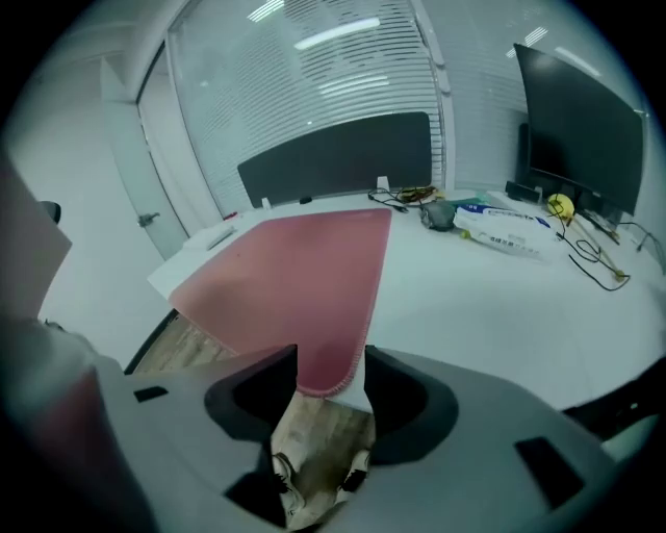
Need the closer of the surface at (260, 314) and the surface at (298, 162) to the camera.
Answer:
The surface at (260, 314).
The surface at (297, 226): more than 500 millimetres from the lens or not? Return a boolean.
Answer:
False
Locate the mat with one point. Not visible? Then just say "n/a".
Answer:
(303, 280)
